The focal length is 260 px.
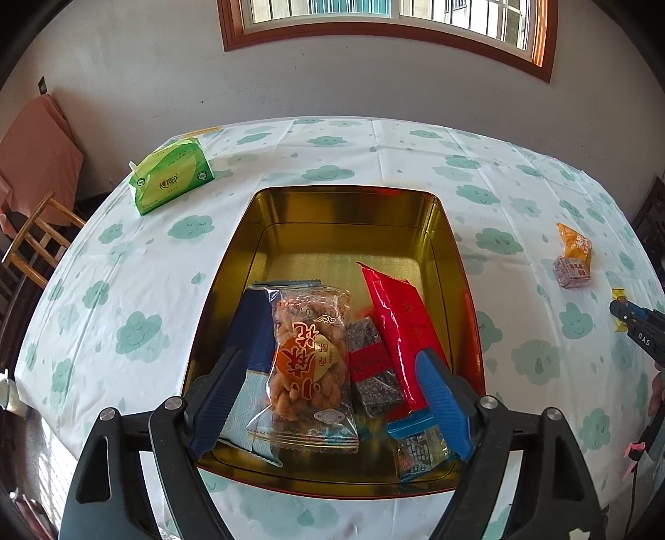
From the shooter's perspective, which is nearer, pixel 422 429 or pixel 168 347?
pixel 422 429

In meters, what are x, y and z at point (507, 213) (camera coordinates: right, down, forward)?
(0.242, -0.095, 0.281)

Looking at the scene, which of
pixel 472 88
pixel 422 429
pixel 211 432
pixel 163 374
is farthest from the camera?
pixel 472 88

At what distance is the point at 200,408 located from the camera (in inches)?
2.69

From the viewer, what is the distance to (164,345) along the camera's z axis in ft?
0.632

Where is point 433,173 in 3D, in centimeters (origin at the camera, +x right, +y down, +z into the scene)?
(15.1, -16.2, 33.3)

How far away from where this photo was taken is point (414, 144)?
39.2 centimetres

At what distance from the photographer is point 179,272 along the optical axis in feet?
0.792

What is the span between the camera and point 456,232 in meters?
0.258

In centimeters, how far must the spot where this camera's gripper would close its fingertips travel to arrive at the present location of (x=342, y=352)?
0.9

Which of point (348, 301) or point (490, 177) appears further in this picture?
point (490, 177)

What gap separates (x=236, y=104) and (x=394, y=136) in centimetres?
102.1

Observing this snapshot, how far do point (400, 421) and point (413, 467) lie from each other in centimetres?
4.3

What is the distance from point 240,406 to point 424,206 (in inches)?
8.91

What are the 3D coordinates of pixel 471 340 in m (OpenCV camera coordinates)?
(0.088, 0.036, 0.140)

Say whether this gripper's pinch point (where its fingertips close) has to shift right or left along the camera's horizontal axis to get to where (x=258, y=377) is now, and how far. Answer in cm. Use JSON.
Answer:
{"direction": "left", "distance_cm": 4.3}

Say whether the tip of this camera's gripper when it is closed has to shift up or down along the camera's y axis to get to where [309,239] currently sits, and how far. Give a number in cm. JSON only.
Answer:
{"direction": "up", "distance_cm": 7.8}

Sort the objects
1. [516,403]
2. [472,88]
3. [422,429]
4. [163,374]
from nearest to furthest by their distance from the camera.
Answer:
1. [422,429]
2. [516,403]
3. [163,374]
4. [472,88]

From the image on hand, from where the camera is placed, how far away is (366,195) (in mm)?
230

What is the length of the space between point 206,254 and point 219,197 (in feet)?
0.347

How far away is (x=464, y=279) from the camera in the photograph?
0.525ft

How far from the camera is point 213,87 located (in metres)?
0.902

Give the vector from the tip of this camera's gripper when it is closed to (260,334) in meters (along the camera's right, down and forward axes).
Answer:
(-0.045, -0.002, 0.027)

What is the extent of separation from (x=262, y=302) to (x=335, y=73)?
114.8 centimetres

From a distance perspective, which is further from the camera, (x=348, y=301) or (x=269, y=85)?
(x=269, y=85)

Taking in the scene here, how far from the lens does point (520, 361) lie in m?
0.170

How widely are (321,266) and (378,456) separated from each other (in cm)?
16.8
